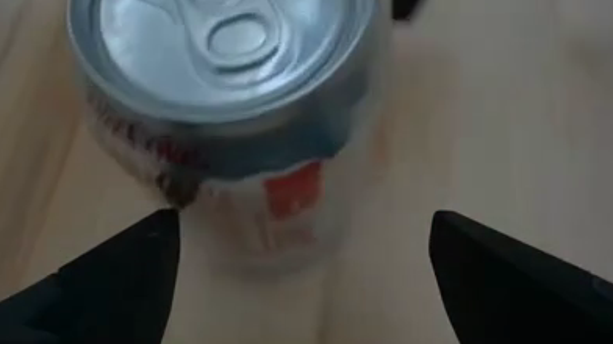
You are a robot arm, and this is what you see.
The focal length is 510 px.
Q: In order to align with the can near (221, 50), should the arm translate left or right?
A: left
